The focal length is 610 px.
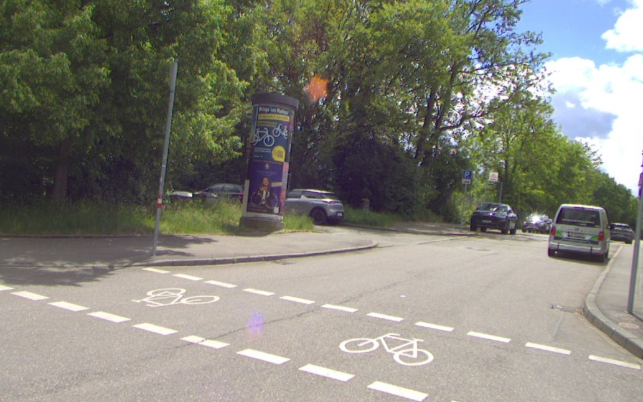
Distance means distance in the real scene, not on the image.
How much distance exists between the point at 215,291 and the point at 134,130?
17.5 ft

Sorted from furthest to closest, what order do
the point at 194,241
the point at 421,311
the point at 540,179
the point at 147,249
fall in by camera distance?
the point at 540,179, the point at 194,241, the point at 147,249, the point at 421,311

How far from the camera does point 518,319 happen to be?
9.64m

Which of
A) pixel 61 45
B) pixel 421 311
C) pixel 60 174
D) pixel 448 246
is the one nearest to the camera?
pixel 421 311

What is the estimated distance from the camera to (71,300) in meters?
7.69

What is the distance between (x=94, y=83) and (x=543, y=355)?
955 cm

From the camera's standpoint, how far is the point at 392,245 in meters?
20.7

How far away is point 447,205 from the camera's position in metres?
46.3

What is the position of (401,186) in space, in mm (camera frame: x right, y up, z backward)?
(4521, 739, -36017)

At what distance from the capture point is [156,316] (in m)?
7.36

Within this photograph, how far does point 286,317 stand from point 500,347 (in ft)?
8.80

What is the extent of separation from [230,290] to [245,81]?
6.20 m

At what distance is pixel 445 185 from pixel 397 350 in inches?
1551

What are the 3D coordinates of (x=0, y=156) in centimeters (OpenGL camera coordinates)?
(-850, 114, -1558)

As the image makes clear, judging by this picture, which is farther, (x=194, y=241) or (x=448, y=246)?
(x=448, y=246)

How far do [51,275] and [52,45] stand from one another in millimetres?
4626

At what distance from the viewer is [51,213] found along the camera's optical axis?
49.7 feet

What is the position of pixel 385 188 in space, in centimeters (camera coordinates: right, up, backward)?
(352, 63, -3524)

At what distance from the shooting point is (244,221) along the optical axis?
73.0ft

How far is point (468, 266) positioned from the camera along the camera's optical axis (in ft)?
53.2

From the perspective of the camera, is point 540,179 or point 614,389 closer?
point 614,389

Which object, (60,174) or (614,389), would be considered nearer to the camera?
(614,389)

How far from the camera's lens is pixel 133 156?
15.4 meters
